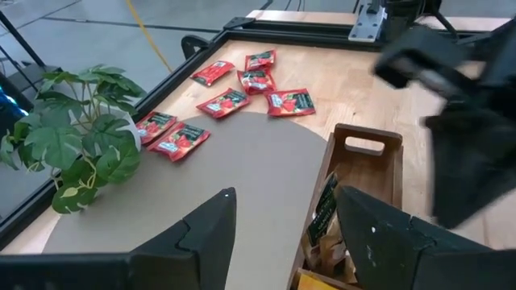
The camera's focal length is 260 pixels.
Input: How far in front of the tool tip does the wooden tray at x=372, y=167 sit along the gripper's axis, ignoring sideways offset? Tell me briefly.
Output: 18.5 cm ahead.
Input: State the lateral offset of the wooden tray at x=372, y=167 with respect to the gripper tips. Tell me briefly.
Output: About 12.1 cm to the right, I think.
